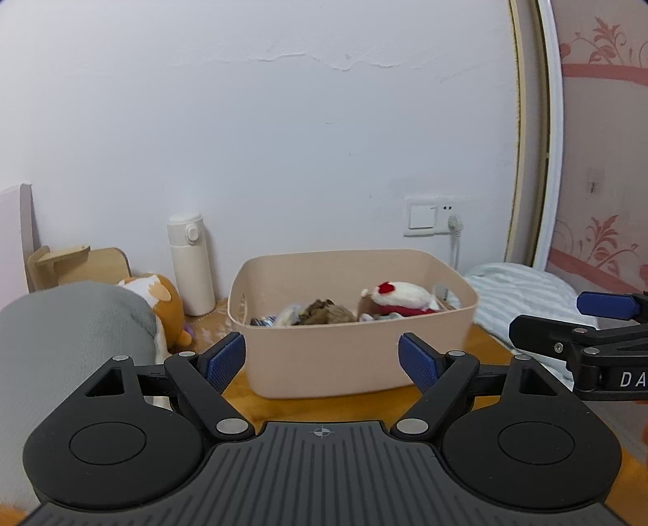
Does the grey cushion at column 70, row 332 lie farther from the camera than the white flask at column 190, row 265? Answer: No.
